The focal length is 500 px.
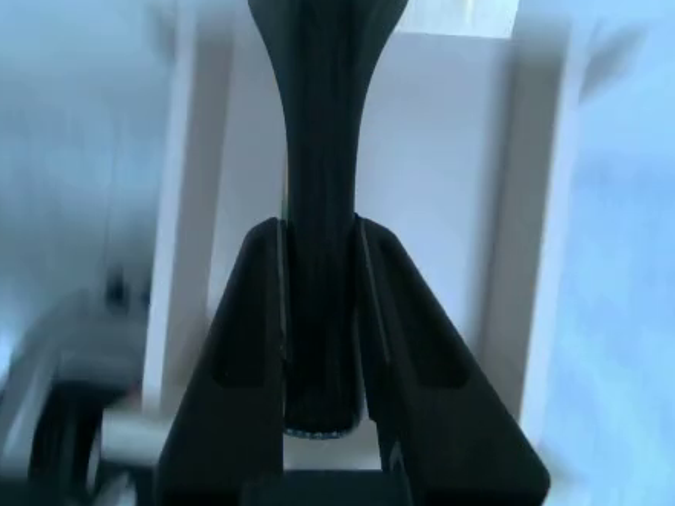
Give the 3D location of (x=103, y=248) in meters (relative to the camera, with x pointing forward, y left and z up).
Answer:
(0.974, 0.480, 0.009)

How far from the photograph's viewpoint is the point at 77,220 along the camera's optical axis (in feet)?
3.194

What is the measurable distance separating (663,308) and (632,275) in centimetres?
7.6

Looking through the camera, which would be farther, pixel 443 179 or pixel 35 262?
pixel 35 262

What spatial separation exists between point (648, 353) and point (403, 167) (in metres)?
0.633

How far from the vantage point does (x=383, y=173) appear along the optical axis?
60.3 centimetres

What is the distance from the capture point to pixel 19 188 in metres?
0.972

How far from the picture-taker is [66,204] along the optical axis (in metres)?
0.973

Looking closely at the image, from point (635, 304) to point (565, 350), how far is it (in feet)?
0.467

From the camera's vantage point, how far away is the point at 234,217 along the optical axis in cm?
59.7

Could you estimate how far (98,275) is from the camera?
3.207 ft

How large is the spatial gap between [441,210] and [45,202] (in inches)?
32.24

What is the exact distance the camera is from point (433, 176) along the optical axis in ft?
1.970

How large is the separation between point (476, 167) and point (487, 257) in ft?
0.348

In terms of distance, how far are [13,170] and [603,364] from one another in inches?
47.54

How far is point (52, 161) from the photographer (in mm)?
968

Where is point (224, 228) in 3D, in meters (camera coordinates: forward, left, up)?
(0.594, 0.138, 0.030)

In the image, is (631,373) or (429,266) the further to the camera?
(631,373)

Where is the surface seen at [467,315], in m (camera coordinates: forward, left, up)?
(0.605, -0.151, -0.074)

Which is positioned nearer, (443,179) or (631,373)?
(443,179)

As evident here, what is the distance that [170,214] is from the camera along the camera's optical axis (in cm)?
44.9
